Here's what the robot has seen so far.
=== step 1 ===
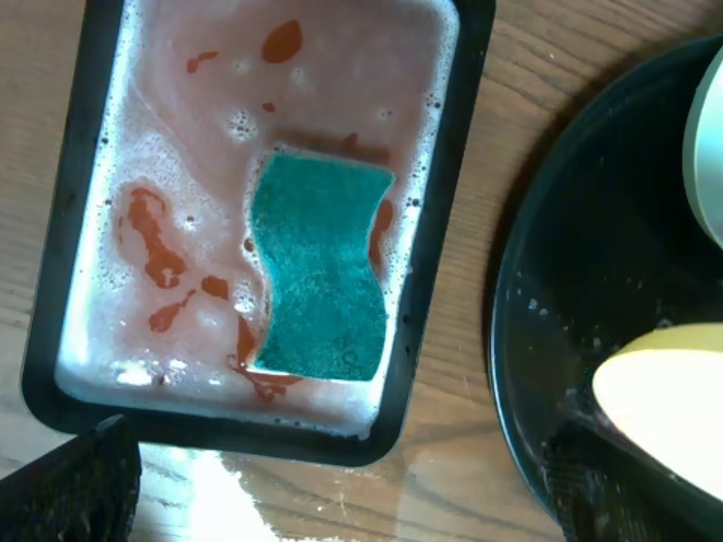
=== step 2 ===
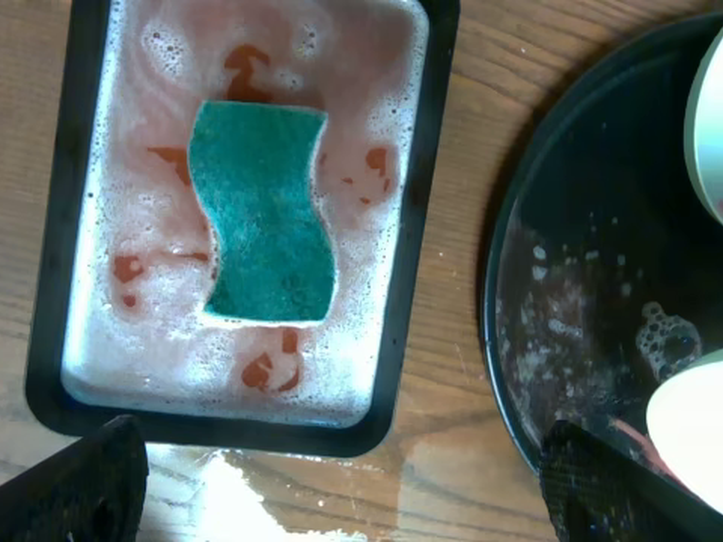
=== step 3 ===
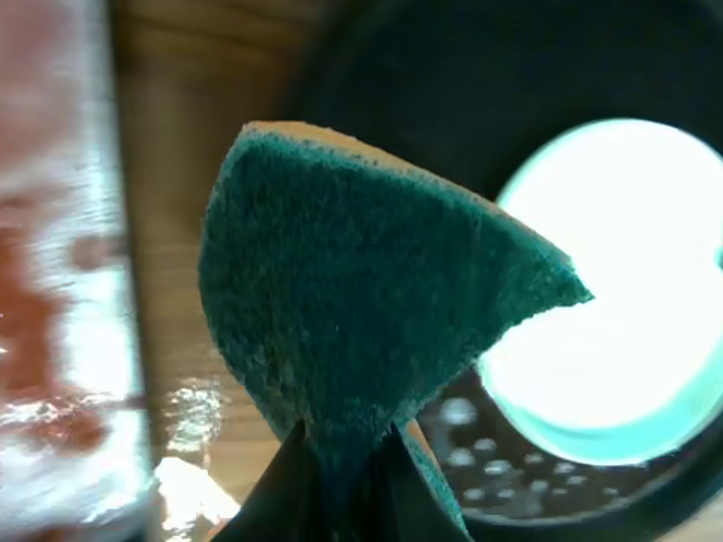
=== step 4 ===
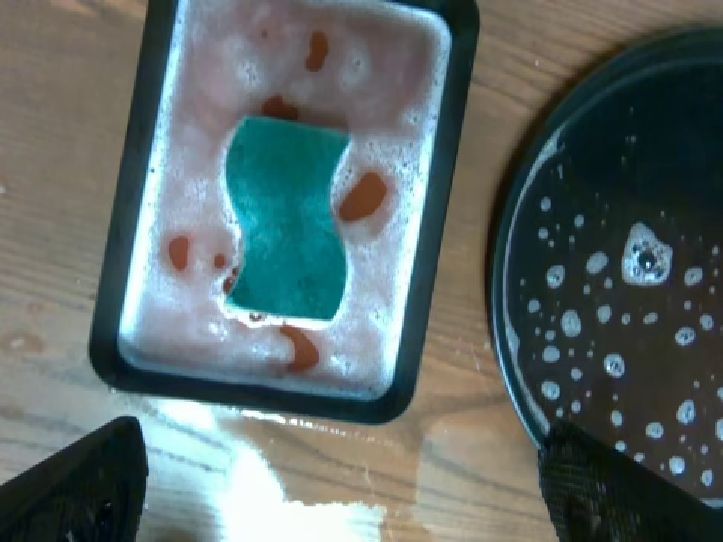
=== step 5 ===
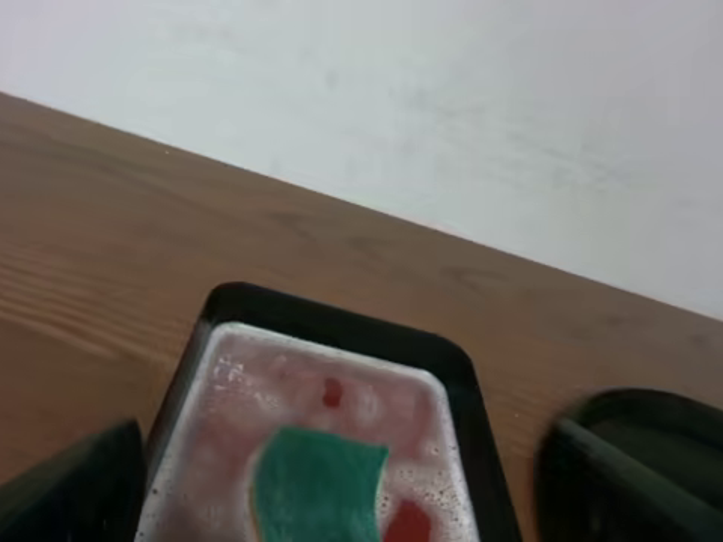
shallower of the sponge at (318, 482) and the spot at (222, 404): The sponge at (318, 482).
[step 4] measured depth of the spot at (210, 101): 293 millimeters.
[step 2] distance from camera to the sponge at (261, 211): 270 millimeters.
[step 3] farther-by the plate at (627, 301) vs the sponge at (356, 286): 203 millimeters.
